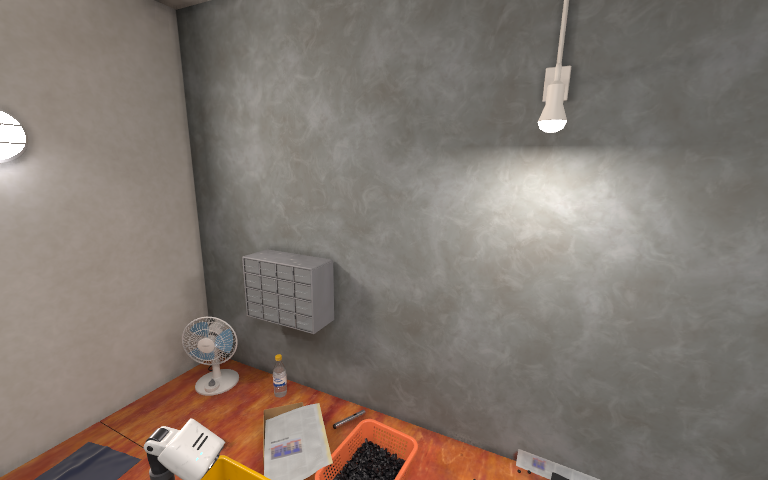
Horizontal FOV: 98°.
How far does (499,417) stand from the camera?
134.1cm

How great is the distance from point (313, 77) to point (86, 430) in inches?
71.28

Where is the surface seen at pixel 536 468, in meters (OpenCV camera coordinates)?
(0.589, 0.882, 1.297)

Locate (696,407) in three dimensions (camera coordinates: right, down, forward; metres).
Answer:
(0.978, 0.524, 1.051)

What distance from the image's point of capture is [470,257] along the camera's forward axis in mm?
1267

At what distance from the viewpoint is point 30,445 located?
1.34 m

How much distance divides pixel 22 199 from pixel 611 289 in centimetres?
210.4

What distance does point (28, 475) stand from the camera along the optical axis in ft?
4.10

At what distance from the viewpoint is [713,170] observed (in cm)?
92.8

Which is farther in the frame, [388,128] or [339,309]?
[339,309]

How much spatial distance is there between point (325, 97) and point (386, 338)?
1.07 m

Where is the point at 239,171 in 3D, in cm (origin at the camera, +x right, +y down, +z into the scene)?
(-72.6, -34.4, 168.8)

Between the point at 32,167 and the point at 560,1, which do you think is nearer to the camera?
the point at 560,1

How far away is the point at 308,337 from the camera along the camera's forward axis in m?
1.70

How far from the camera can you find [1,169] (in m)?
1.19

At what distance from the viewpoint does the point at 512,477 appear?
127.2 cm

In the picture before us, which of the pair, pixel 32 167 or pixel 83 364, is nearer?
pixel 32 167

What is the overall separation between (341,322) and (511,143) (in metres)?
1.06

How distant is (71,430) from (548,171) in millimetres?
2196

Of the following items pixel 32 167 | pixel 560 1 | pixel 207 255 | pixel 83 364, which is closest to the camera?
pixel 560 1

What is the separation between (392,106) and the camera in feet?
4.21

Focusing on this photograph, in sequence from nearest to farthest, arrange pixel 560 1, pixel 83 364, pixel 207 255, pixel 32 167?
pixel 560 1 < pixel 32 167 < pixel 83 364 < pixel 207 255

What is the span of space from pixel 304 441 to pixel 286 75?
151.6cm
